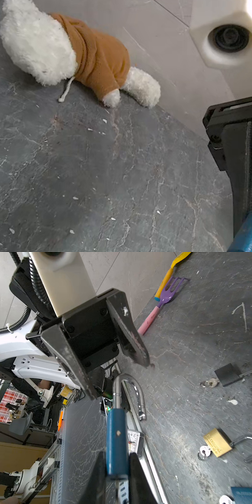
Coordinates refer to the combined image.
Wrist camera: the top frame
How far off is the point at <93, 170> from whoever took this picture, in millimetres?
roughly 459 mm
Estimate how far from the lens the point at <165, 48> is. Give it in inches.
roughly 28.5 in
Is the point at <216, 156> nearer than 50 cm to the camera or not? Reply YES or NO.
YES
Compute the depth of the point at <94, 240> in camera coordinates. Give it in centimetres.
roughly 36.6 cm
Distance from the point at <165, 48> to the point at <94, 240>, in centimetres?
roughly 49.5 cm
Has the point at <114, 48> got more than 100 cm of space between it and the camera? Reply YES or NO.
NO
